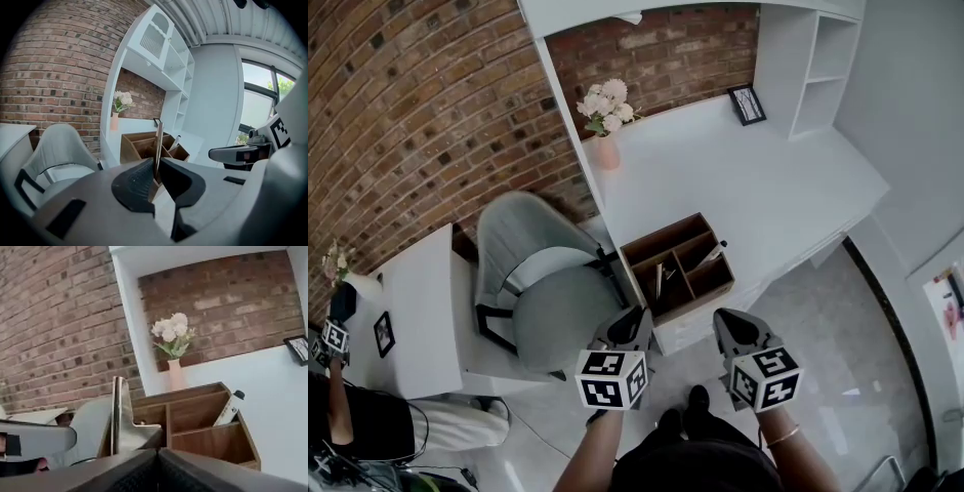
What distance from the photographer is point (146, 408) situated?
27.1 cm

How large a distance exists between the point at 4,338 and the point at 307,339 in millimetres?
1696

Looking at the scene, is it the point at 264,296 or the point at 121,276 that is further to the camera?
the point at 264,296

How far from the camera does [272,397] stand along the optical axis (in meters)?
0.429

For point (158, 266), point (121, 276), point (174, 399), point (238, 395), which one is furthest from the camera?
point (158, 266)

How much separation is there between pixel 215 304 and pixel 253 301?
0.181 meters

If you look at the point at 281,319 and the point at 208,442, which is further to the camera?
the point at 281,319

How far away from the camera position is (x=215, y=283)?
0.710 meters

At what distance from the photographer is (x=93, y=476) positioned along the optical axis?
0.072 m

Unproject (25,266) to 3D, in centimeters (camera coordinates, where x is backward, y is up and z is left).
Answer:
(-83.1, 62.6, 79.2)

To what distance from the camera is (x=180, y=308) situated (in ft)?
2.478

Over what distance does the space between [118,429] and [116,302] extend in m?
0.721

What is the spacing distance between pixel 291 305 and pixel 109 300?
88.2cm

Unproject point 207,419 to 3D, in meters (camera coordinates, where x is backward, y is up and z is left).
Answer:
(-0.255, -0.077, -0.082)

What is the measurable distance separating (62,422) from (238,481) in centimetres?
108.6

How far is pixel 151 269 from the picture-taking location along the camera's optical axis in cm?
64.2

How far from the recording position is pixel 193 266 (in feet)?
2.330

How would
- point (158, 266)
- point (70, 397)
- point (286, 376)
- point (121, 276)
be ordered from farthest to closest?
point (70, 397) > point (158, 266) > point (286, 376) > point (121, 276)

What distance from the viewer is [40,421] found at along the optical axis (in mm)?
803

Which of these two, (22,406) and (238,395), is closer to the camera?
(238,395)

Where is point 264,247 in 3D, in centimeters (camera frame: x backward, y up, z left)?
(-55.5, 50.4, -46.1)

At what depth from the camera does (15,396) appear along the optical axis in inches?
39.82

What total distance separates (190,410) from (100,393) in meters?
0.725
